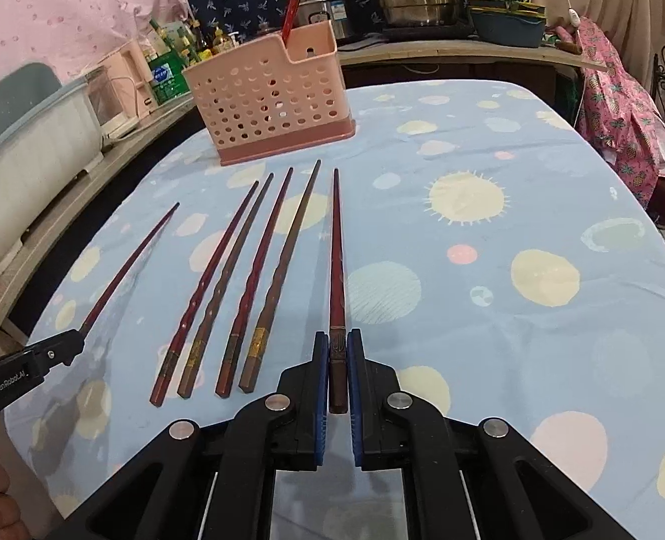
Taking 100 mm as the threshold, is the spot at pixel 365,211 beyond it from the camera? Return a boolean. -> True
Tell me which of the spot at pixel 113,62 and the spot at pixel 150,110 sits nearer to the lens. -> The spot at pixel 113,62.
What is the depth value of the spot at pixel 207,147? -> 466 mm.
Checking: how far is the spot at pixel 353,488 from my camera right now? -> 112 mm.
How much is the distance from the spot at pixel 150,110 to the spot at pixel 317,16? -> 605 mm.
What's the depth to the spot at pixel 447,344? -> 149 mm.
